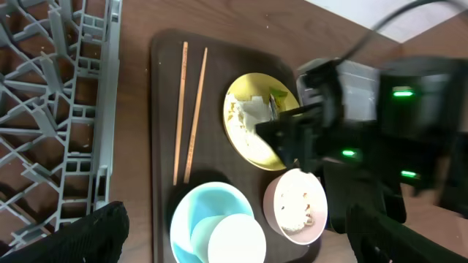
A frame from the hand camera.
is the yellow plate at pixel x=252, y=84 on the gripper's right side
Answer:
yep
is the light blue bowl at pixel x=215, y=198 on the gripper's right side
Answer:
nope
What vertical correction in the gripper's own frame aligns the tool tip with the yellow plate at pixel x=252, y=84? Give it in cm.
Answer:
The up/down offset of the yellow plate at pixel x=252, y=84 from the tool axis, in the gripper frame, is 4.6 cm down.
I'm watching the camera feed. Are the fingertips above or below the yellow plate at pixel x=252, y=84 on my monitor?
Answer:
The fingertips appear below the yellow plate at pixel x=252, y=84 in the 2D image.
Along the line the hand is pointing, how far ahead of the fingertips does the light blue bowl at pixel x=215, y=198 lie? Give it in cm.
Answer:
About 19.4 cm, forward only.
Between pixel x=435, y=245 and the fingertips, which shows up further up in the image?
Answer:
In the image, the fingertips appear further up.
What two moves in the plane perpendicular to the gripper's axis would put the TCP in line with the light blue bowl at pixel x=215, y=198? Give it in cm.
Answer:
Move the gripper 2.8 cm to the left and 16.4 cm down.
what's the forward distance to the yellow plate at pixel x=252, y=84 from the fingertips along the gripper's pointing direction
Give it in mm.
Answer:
Around 379 mm to go.
